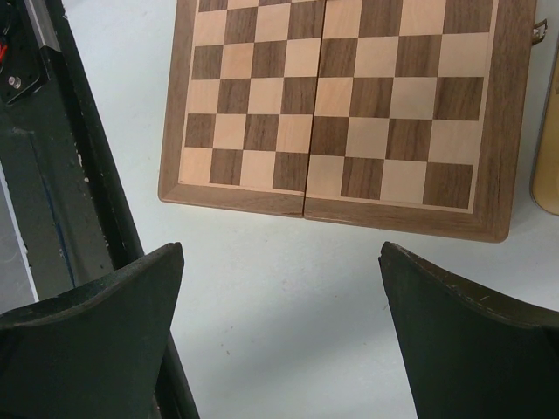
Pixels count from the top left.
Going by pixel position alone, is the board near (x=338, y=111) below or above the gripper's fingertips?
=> above
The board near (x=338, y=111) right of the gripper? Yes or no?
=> yes
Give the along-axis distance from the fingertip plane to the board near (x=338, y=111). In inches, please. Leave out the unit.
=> 5.6
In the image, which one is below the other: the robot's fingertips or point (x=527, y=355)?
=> point (x=527, y=355)
